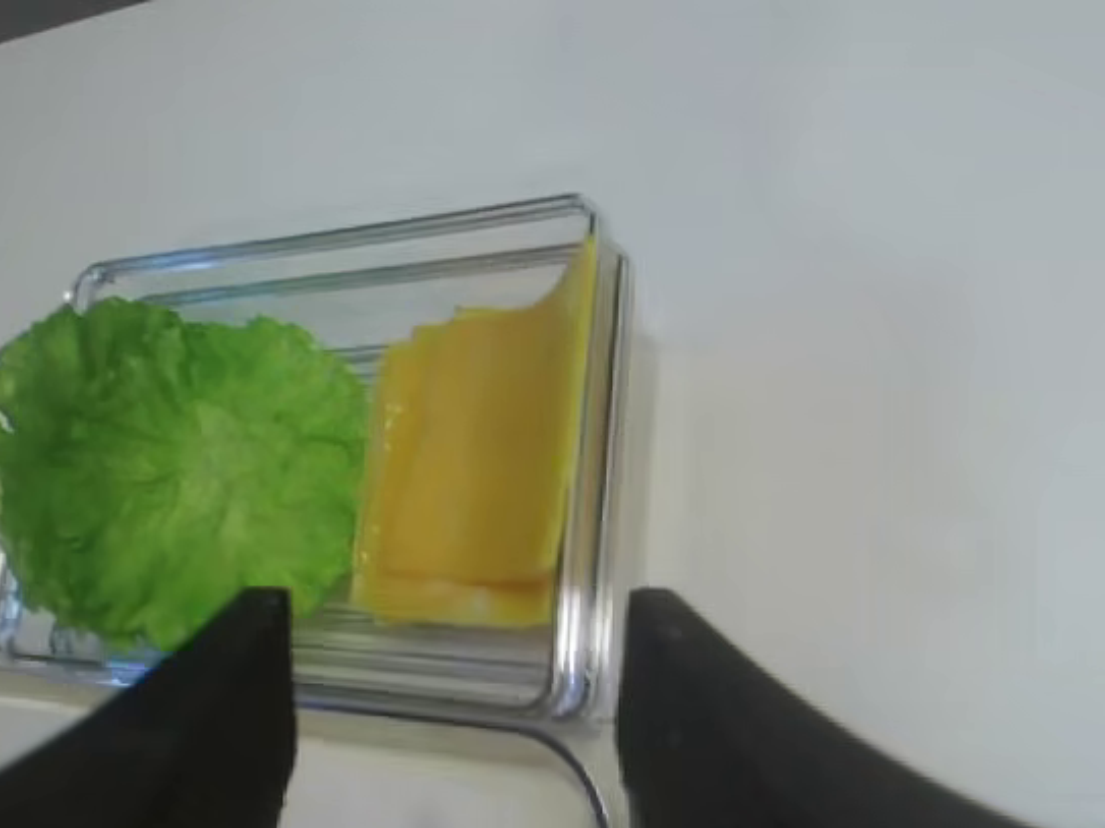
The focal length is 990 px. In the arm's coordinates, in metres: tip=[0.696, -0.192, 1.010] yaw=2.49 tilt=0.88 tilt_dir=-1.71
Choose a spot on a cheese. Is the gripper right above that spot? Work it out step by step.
Cheese: at (475, 466)
Going straight down, the gripper lands at: (787, 753)
Offset right in the picture ≈ -0.068 m
Offset up in the picture ≈ 0.078 m
Picture right, in the arm's axes = (cos(yaw), sin(yaw)) = (cos(2.49), sin(2.49)) = (-0.795, 0.606)
Picture up, in the arm's axes = (-sin(yaw), cos(yaw)) = (-0.606, -0.795)
Move = offset right × picture right + offset up × picture up = -0.068 × (-0.795, 0.606) + 0.078 × (-0.606, -0.795) = (0.007, -0.103) m
Target = tip + move = (0.696, -0.192) + (0.007, -0.103) = (0.703, -0.295) m
Length of the move = √(0.007² + (-0.103)²) = 0.103 m
Lined up (within 0.02 m)? 0.103 ≥ 0.02, so no
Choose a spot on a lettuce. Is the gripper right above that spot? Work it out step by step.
Lettuce: at (159, 466)
Going straight down, the gripper lands at: (787, 753)
Offset right in the picture ≈ -0.188 m
Offset up in the picture ≈ 0.095 m
Picture right, in the arm's axes = (cos(yaw), sin(yaw)) = (cos(2.49), sin(2.49)) = (-0.795, 0.606)
Picture up, in the arm's axes = (-sin(yaw), cos(yaw)) = (-0.606, -0.795)
Move = offset right × picture right + offset up × picture up = -0.188 × (-0.795, 0.606) + 0.095 × (-0.606, -0.795) = (0.092, -0.189) m
Target = tip + move = (0.696, -0.192) + (0.092, -0.189) = (0.788, -0.381) m
Length of the move = √(0.092² + (-0.189)²) = 0.210 m
Lined up (within 0.02 m)? 0.210 ≥ 0.02, so no
